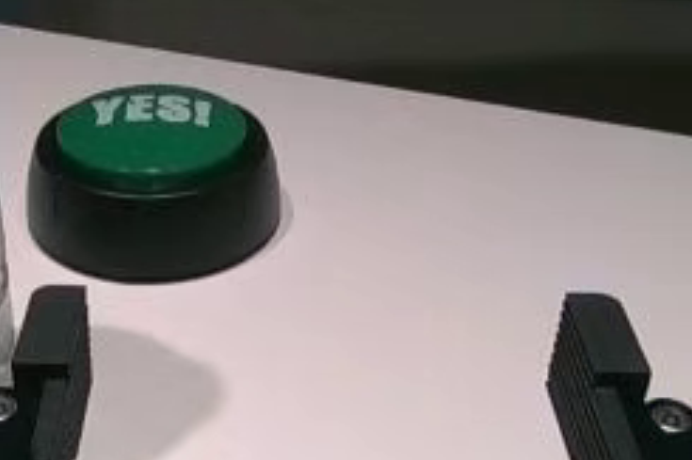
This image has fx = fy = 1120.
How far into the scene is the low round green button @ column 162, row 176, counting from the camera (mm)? 344 mm
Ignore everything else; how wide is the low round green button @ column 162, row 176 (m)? 0.08 m
